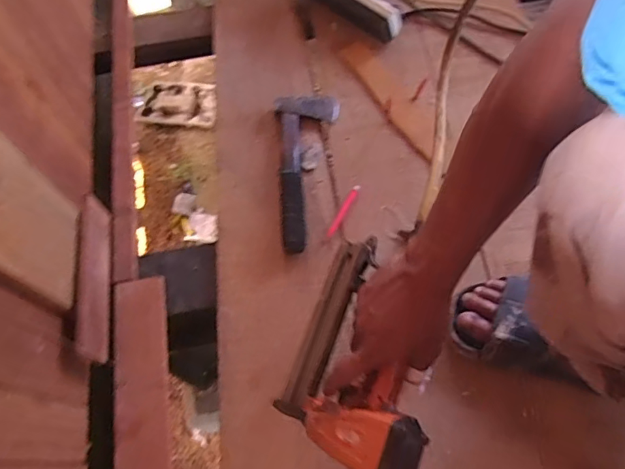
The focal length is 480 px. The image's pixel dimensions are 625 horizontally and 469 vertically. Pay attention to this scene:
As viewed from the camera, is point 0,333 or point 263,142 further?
point 263,142

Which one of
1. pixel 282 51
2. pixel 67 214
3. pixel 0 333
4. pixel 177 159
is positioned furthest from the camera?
pixel 177 159

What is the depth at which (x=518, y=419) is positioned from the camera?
57.7 centimetres

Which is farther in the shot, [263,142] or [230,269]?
[263,142]

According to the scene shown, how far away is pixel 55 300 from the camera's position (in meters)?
0.554

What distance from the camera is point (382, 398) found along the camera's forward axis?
458 millimetres

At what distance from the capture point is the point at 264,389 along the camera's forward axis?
0.601 meters

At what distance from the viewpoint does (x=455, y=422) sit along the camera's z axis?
0.578 metres

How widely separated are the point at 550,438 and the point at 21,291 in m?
0.615

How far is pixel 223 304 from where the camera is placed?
656 millimetres

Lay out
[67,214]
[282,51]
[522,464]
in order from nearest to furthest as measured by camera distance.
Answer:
[522,464]
[67,214]
[282,51]

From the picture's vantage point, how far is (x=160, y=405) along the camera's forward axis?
603 mm

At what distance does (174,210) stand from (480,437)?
4.564 ft

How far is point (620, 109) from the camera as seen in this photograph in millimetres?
263

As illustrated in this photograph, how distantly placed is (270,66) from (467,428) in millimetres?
660

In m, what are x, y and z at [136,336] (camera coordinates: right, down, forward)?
(-0.234, 0.136, 0.636)

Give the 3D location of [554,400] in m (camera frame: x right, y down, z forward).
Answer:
(0.292, 0.199, 0.578)

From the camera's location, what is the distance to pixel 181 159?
5.944ft

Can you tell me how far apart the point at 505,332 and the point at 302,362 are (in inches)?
9.84

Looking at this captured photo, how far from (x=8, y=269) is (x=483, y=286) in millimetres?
549

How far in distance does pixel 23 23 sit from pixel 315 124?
420mm

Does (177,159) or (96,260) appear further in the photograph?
(177,159)

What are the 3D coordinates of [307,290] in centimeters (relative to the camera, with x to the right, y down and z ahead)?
(-0.6, 7.7, 66.5)
